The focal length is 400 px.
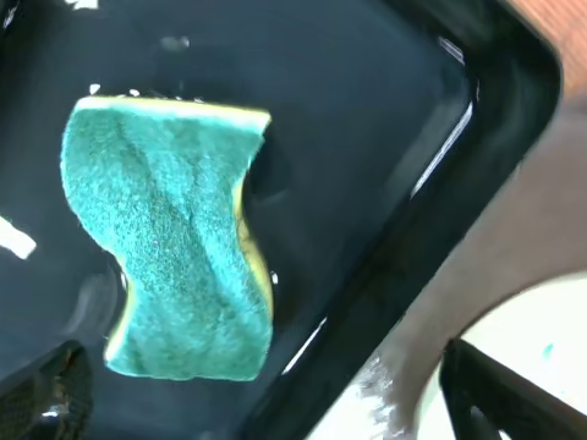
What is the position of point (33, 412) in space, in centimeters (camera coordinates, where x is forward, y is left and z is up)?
(7.0, 4.9, -3.6)

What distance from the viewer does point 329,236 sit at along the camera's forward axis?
188mm

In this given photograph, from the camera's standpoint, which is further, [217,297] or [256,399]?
[256,399]

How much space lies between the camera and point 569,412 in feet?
0.21

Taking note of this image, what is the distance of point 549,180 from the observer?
205 mm

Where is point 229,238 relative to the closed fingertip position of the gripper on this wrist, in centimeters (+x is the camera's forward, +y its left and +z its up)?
(5.6, 1.7, 2.7)

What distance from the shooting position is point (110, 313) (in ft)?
0.59

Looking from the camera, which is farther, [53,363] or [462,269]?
[462,269]

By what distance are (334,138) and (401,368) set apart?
0.461ft

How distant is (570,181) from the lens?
0.683 feet

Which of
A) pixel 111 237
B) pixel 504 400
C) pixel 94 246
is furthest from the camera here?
pixel 94 246

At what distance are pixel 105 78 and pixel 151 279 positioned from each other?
7.8cm

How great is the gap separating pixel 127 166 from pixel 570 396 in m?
0.30

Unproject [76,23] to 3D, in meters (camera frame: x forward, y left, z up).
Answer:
(0.137, 0.078, 0.071)

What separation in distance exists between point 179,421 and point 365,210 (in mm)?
149

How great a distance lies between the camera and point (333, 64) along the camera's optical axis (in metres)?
0.16

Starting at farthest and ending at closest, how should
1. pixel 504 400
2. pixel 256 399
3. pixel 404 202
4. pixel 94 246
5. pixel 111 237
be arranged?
pixel 256 399 > pixel 404 202 > pixel 94 246 > pixel 111 237 > pixel 504 400

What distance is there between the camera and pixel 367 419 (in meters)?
0.24

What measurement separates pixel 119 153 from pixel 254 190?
6.0cm

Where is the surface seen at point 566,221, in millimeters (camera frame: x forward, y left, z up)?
(217, -143, -1)

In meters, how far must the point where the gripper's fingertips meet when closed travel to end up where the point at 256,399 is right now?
0.14

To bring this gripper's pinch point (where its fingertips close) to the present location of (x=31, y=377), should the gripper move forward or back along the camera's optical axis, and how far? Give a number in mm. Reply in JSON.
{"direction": "back", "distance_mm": 25}

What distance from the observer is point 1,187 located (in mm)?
150

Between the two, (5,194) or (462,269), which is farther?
(462,269)

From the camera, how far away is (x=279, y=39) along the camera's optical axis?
154mm

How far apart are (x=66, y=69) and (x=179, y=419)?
179 mm

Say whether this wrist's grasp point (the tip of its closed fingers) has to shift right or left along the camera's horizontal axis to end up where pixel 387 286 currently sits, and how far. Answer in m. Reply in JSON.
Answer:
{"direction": "right", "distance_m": 0.049}
